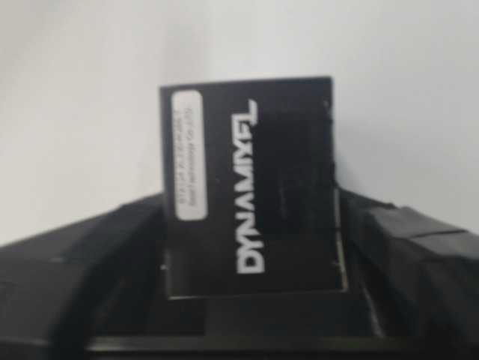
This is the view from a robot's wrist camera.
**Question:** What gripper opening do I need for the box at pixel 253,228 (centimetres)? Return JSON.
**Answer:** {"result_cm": 4.6}

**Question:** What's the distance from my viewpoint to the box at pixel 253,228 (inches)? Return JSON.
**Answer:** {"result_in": 5.2}

